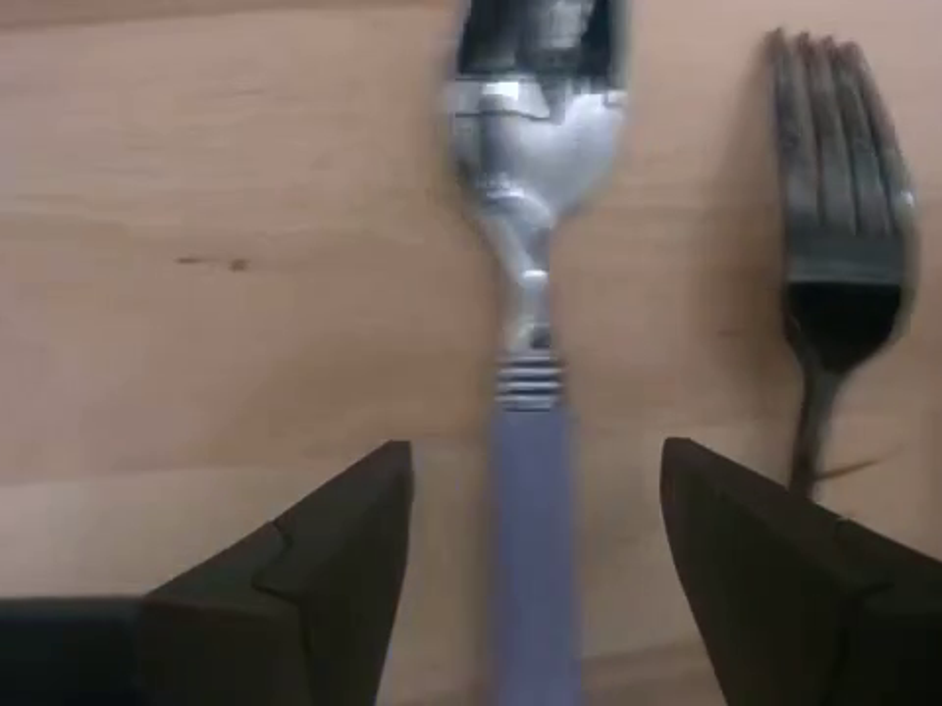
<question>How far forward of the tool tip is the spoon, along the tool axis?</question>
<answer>Only counting the approach direction, the spoon is forward of the fingertip plane by 0.7 centimeters.</answer>
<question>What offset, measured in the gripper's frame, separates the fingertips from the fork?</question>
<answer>The fingertips will meet the fork after a gripper-frame move of 4.8 centimeters right, 3.4 centimeters up and 0.9 centimeters forward.</answer>
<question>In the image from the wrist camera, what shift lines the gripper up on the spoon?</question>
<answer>To face the spoon head-on, the hand should translate 0.3 centimeters left and 1.5 centimeters up.</answer>
